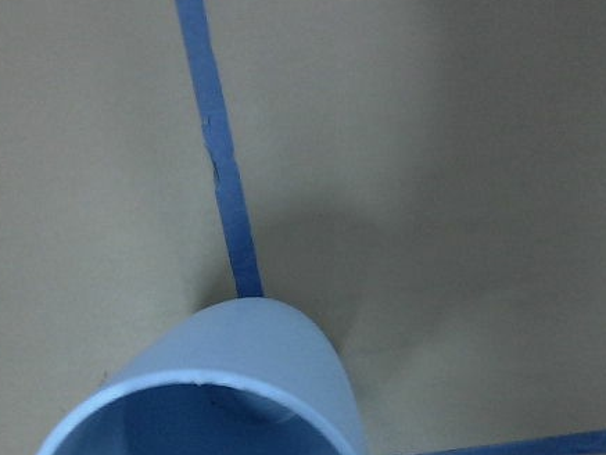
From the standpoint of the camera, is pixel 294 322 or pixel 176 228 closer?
pixel 294 322

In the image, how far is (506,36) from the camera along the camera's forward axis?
22.0cm

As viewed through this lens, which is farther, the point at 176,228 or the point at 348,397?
the point at 176,228

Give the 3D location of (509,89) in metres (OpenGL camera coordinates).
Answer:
(0.071, 0.047, -0.222)

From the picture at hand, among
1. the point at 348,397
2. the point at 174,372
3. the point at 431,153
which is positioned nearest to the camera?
the point at 174,372

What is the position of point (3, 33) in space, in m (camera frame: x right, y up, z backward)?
(-0.107, 0.069, -0.238)

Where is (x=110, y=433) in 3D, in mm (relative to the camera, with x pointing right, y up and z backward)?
(-51, -55, -169)

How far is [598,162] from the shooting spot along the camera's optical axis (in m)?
0.223

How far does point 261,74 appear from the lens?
0.756 feet

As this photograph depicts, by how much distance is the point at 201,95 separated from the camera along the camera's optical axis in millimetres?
234

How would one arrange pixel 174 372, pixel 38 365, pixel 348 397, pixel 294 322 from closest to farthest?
1. pixel 174 372
2. pixel 348 397
3. pixel 294 322
4. pixel 38 365

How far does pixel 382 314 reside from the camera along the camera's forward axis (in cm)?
23.8

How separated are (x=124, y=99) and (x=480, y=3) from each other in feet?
0.421

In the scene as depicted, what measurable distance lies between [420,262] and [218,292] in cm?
7.6

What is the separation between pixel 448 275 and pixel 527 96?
0.222 ft

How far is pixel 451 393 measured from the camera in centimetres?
23.9

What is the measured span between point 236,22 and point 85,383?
5.87 inches

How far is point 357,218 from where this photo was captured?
0.234m

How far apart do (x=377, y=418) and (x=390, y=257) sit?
63 millimetres

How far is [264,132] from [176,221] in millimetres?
46

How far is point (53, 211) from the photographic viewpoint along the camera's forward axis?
0.245m

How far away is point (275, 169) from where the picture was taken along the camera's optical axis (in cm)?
23.5

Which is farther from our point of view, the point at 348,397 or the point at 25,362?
the point at 25,362
